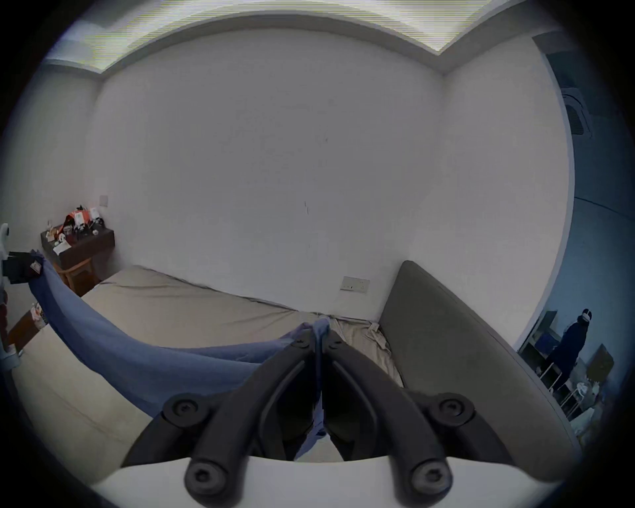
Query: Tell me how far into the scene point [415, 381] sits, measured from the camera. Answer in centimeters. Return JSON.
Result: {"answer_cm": 65.6}
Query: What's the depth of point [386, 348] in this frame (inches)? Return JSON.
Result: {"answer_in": 38.1}
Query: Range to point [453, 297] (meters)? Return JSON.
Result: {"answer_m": 0.621}
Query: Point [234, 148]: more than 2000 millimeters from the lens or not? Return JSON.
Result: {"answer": false}
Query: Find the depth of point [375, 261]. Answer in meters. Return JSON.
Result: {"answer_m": 1.103}
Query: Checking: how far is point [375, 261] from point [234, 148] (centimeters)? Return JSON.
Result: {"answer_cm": 104.8}
